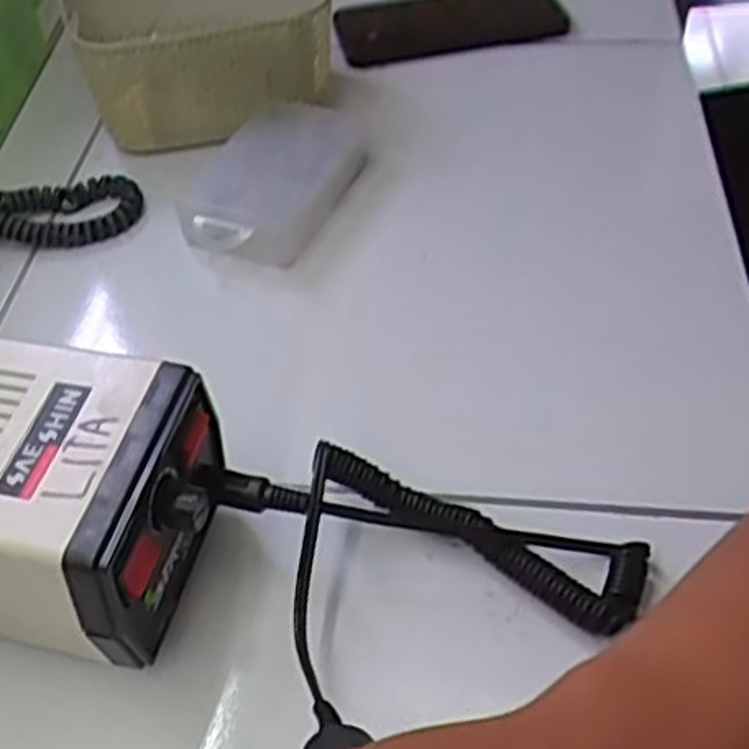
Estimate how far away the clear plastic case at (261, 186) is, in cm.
57.2
